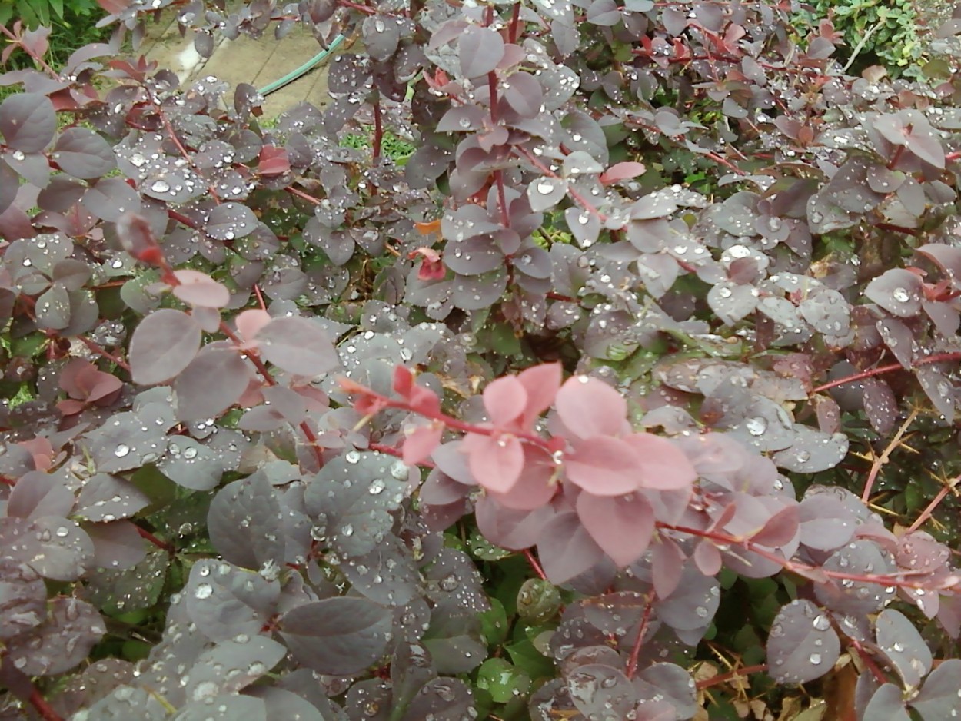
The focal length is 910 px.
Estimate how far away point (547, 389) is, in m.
0.273
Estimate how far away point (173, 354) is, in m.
0.293
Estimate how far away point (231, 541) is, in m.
0.340
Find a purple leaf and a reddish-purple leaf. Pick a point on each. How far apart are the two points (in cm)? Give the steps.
Purple leaf: pixel (337, 633), depth ≈ 32.1 cm
Reddish-purple leaf: pixel (297, 346), depth ≈ 30.8 cm
Gap in the image plane ≈ 10.2 cm
Depth gap = 32.1 − 30.8 = 1.3 cm
Straight-line distance = √(gap in the image plane² + depth gap²) = √(10.2² + 1.3²) = 10.3 cm
